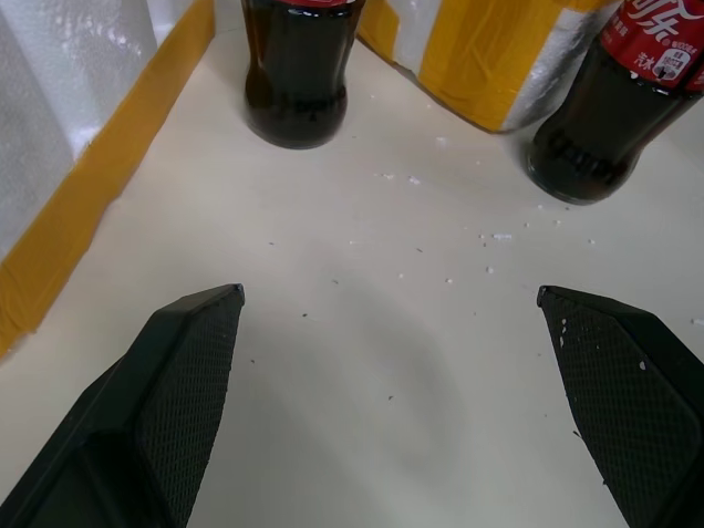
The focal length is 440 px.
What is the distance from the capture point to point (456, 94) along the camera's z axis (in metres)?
0.268

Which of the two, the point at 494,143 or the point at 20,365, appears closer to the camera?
the point at 20,365

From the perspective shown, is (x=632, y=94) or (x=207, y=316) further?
(x=632, y=94)

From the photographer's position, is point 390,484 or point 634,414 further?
point 390,484

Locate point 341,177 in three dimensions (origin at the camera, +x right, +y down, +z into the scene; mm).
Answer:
(-6, -46, 233)

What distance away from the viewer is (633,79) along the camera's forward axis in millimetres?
192

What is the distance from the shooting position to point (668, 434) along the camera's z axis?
6.2 cm

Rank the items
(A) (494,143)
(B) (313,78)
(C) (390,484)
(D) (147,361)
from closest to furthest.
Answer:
(D) (147,361) → (C) (390,484) → (B) (313,78) → (A) (494,143)

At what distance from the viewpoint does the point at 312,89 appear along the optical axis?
0.213m

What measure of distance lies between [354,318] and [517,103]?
16.2cm

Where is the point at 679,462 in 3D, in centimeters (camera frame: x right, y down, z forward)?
(4.6, 2.8, 6.0)

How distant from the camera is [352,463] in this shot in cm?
15.4

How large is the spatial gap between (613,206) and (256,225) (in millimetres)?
207

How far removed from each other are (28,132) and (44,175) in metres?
0.016

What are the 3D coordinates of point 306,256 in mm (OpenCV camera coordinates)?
(-21, -3, 200)

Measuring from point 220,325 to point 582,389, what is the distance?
0.072m

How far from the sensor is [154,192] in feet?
0.684

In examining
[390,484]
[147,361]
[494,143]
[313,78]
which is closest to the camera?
[147,361]

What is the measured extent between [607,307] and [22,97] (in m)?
0.180

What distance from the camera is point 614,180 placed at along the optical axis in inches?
9.27

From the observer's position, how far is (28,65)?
0.470 feet

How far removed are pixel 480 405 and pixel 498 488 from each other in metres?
0.030

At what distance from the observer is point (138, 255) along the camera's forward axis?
7.42 inches
